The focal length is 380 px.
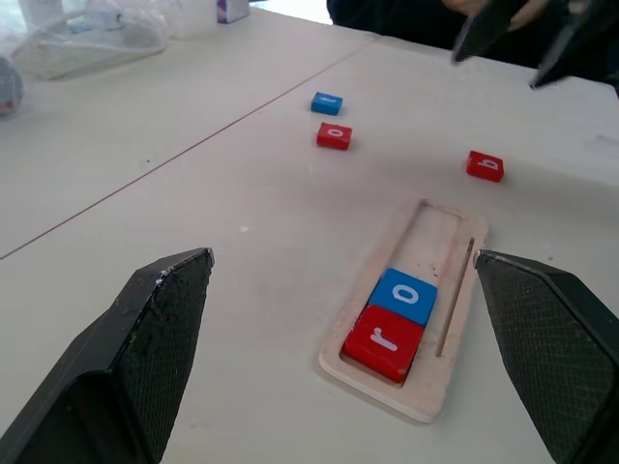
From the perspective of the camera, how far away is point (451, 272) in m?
0.227

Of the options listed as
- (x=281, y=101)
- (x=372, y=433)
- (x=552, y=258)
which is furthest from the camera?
(x=281, y=101)

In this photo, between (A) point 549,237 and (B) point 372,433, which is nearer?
(B) point 372,433

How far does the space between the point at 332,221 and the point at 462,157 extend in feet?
0.569

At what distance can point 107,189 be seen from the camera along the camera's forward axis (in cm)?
25.3

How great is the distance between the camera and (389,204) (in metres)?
0.274

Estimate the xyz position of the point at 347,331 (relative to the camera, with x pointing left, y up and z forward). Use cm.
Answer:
(-1.9, -4.7, 18.8)

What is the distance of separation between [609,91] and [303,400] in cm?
66.8

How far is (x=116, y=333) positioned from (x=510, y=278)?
82 millimetres

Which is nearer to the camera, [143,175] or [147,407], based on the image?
[147,407]

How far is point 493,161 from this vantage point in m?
0.334

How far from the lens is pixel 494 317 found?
0.307 ft

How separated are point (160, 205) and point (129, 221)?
0.023 metres

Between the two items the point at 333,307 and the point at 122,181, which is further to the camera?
the point at 122,181

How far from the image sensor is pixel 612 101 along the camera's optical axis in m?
0.527

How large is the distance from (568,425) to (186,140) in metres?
0.307

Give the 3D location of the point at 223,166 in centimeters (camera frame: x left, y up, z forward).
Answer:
(6.4, 5.1, 29.0)

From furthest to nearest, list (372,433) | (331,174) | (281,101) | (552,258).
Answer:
(281,101), (331,174), (552,258), (372,433)

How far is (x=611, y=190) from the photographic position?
335mm

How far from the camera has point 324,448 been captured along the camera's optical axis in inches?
5.73

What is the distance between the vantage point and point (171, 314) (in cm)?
7.5

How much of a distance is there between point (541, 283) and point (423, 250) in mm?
166

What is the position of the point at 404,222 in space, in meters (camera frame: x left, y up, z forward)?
(-0.065, 0.008, 0.258)
